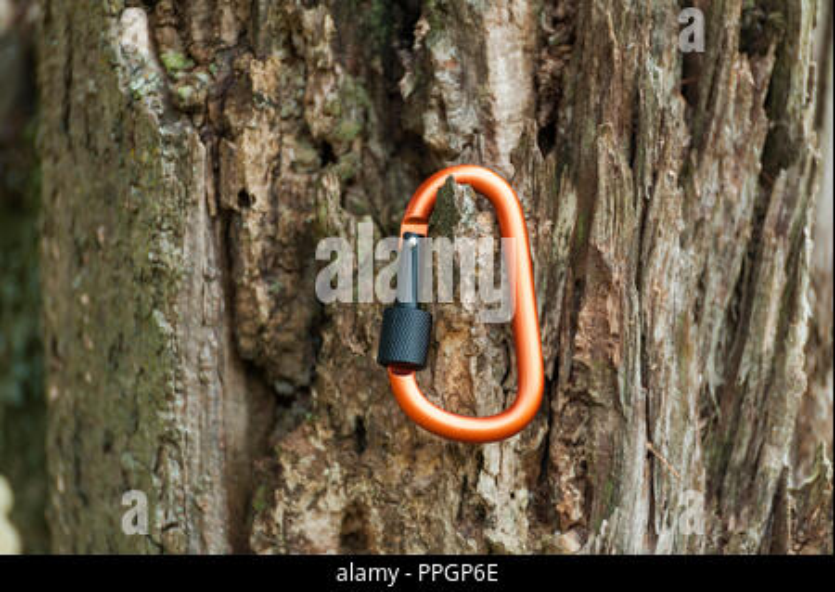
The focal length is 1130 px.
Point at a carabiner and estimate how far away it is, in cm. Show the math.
Pixel: (420, 321)
Endpoints: (461, 440), (464, 166)
Apparent size = √((464 − 461)² + (440 − 166)²) = 274 px
Actual size ≈ 7.9 cm
Depth = focal length × actual size / apparent size = 1130 × 7.9 / 274 = 32.6 cm
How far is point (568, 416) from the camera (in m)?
0.343
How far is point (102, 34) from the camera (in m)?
0.359
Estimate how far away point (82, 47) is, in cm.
37.3
